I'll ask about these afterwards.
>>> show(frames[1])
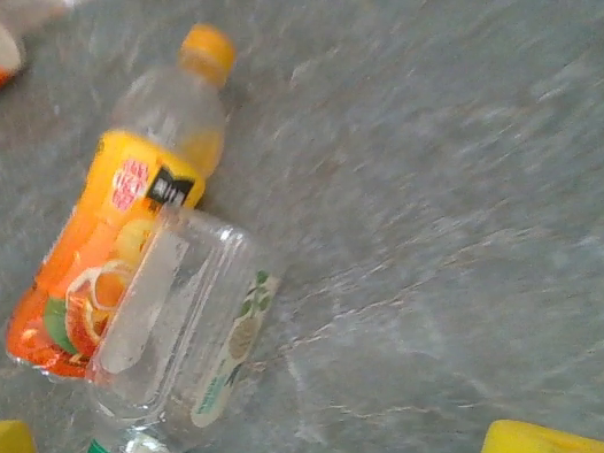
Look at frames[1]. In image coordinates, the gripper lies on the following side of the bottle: right.
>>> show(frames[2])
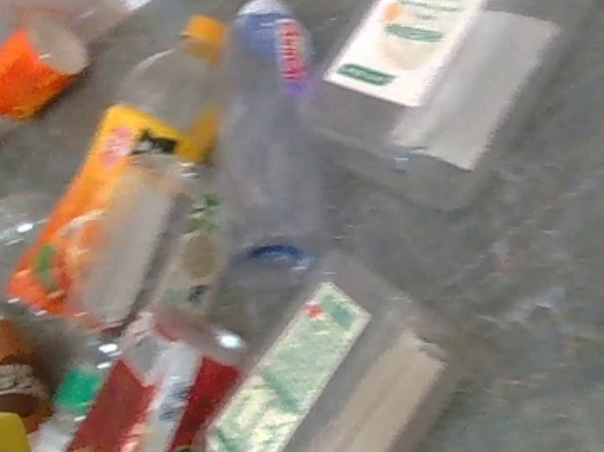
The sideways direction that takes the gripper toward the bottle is right.
